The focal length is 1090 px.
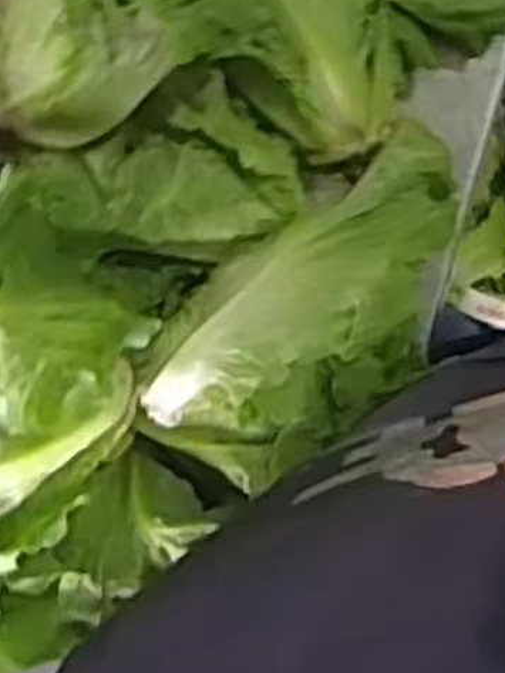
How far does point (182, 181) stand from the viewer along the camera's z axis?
1.595ft

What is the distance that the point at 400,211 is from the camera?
49.8cm

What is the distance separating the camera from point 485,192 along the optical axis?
1014mm

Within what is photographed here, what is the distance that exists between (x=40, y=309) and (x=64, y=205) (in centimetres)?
6.3

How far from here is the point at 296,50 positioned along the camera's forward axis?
495 mm

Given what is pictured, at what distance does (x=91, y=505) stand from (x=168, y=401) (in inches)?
3.00

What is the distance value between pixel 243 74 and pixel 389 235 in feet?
0.343

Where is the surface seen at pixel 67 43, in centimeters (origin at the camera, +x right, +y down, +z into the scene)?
(-7.1, -11.2, 42.2)

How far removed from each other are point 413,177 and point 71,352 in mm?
175

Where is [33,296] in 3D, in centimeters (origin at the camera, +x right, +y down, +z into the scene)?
(-9.0, -1.7, 45.6)

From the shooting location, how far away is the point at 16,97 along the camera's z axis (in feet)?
1.548

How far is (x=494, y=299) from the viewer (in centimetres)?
99.3

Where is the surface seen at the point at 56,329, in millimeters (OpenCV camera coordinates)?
(-78, -3, 440)

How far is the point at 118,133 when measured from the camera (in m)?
0.490

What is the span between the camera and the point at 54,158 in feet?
1.615

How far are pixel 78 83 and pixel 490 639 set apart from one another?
30.5 cm

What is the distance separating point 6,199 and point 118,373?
0.087 metres

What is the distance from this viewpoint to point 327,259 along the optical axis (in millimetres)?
485
